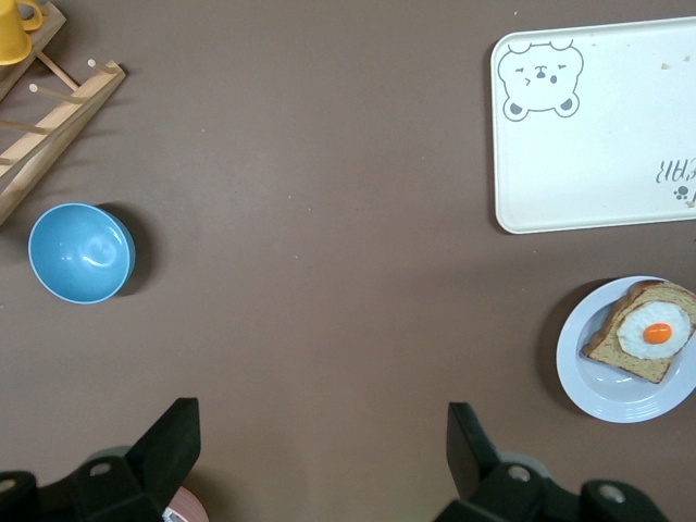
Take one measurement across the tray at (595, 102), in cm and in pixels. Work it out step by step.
True size ≈ 26.6 cm
Opposite edges: (588, 28), (604, 225)
Apparent size = √((604 − 588)² + (225 − 28)²) = 198 px
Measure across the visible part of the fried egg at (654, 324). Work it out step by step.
True size ≈ 7.8 cm
Opposite edges: (654, 301), (654, 358)
Apparent size = 358 − 301 = 57 px
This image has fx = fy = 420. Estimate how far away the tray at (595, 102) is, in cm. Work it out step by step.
Distance = focal length × true size ÷ apparent size = 420 × 26.6 ÷ 198 = 56.4 cm
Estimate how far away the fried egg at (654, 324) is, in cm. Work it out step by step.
Distance = focal length × true size ÷ apparent size = 420 × 7.8 ÷ 57 = 57.5 cm
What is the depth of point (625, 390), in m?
0.62
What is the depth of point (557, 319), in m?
0.62
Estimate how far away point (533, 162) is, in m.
0.58
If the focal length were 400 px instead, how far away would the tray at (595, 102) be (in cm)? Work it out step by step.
Distance = focal length × true size ÷ apparent size = 400 × 26.6 ÷ 198 = 53.7 cm
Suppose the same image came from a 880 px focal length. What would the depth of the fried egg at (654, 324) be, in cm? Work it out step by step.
Distance = focal length × true size ÷ apparent size = 880 × 7.8 ÷ 57 = 120.4 cm
